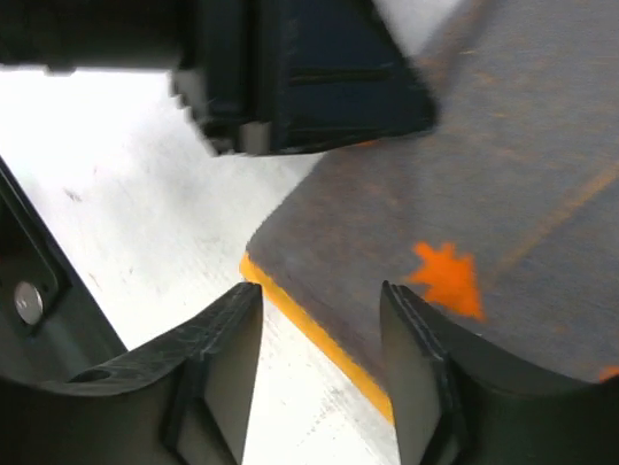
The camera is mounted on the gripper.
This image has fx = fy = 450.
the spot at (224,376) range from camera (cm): 10
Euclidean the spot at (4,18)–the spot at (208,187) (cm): 15
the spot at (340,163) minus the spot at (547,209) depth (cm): 4
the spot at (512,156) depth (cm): 18
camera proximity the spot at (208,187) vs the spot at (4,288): spot at (208,187)
